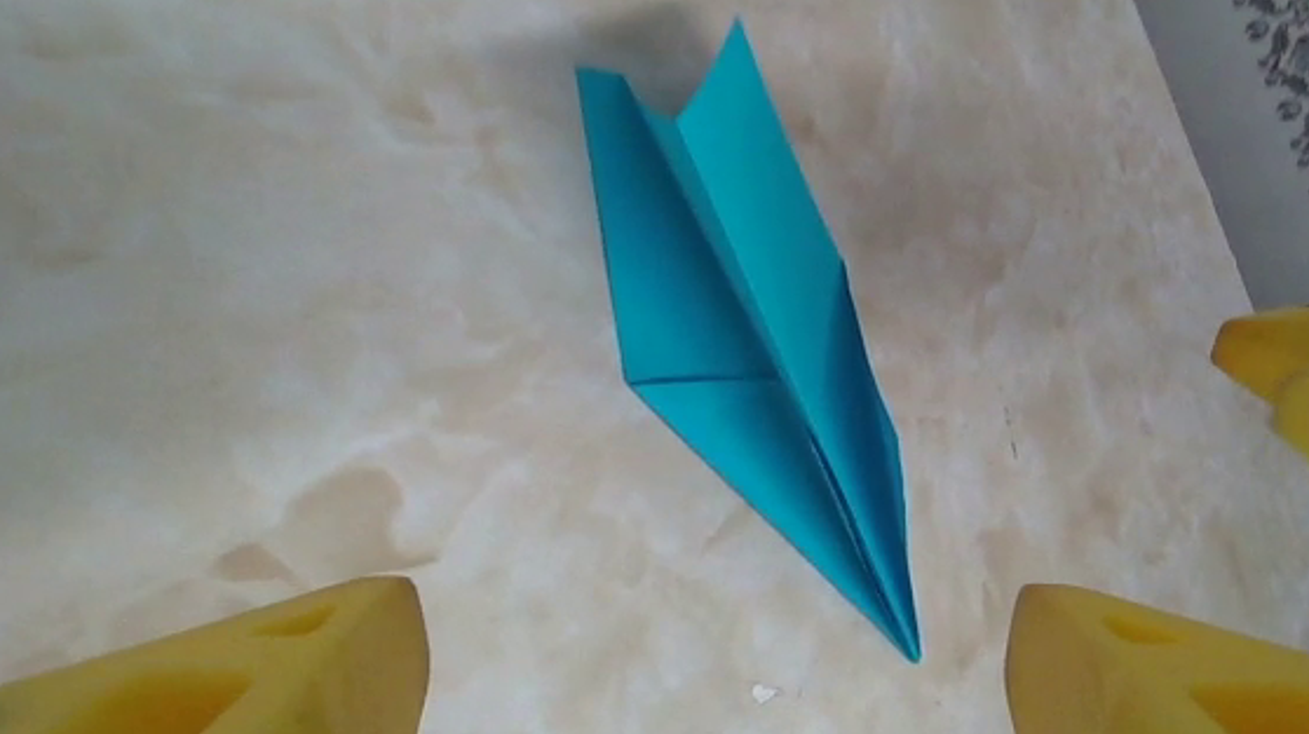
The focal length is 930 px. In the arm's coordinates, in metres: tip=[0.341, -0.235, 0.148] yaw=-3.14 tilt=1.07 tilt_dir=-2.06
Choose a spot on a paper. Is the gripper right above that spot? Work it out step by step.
Paper: at (742, 352)
Spot straight below the gripper: (285, 664)
Error right in the image ≈ 0.118 m
Error up in the image ≈ 0.096 m
Image right, in the arm's axes = (cos(yaw), sin(yaw)) = (cos(-3.14), sin(-3.14)) = (-1.000, -0.002)
Image up, in the arm's axes = (-sin(yaw), cos(yaw)) = (0.002, -1.000)
Move = error right · image right + error up · image up = 0.118 · (-1.000, -0.002) + 0.096 · (0.002, -1.000) = (-0.118, -0.096) m
New position = tip + move = (0.341, -0.235) + (-0.118, -0.096) = (0.223, -0.331) m
Distance to move = √((-0.118)² + (-0.096)²) = 0.152 m
Lined up (within 0.02 m)? 0.152 ≥ 0.02, so no
